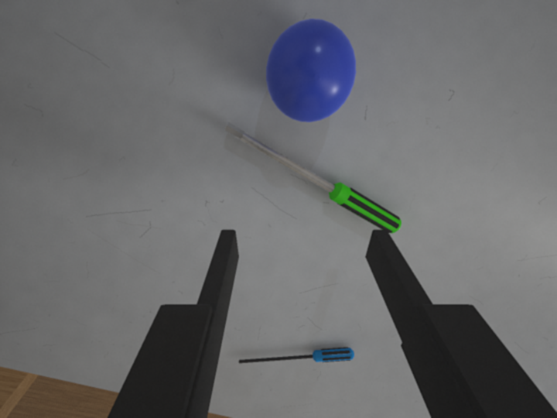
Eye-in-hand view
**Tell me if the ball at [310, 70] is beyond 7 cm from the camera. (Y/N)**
Y

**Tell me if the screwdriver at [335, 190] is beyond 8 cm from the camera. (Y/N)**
Y

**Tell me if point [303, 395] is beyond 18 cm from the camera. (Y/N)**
Y

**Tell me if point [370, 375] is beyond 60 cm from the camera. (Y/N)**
N

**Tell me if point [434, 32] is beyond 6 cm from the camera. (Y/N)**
Y

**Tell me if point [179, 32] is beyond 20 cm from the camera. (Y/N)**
N

